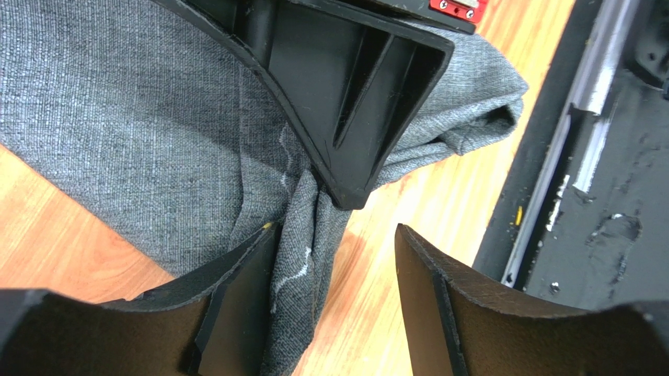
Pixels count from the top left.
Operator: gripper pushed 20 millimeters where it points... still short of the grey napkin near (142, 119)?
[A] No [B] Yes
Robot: [B]
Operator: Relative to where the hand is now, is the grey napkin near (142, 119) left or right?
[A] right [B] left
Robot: [B]
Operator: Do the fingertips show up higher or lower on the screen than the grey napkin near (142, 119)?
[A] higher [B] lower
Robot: [B]
